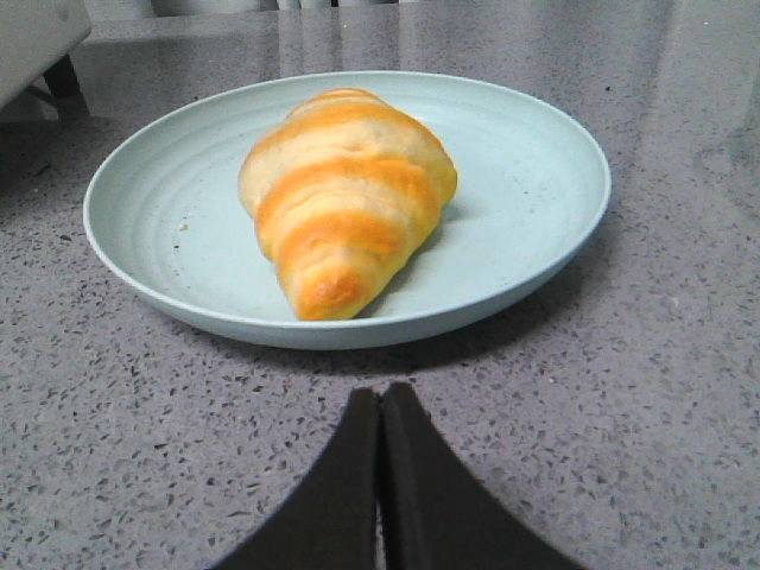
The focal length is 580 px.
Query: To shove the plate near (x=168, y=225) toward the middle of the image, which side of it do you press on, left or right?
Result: left
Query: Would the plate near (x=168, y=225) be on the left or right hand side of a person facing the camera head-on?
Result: right
